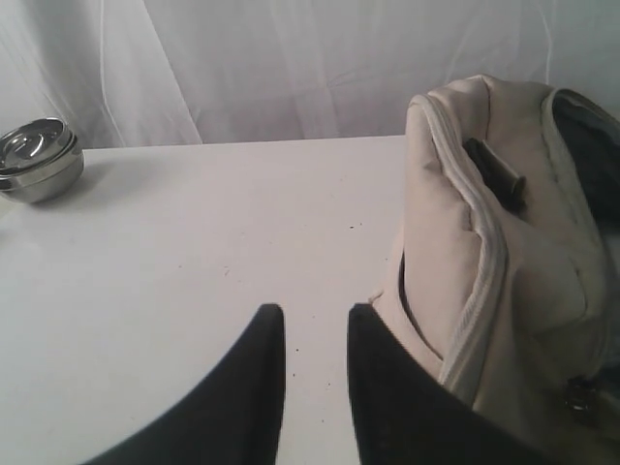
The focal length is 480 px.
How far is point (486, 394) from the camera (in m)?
0.183
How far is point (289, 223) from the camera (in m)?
0.574
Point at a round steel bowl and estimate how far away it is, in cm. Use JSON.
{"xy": [40, 161], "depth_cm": 67.9}
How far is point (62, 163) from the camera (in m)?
0.695
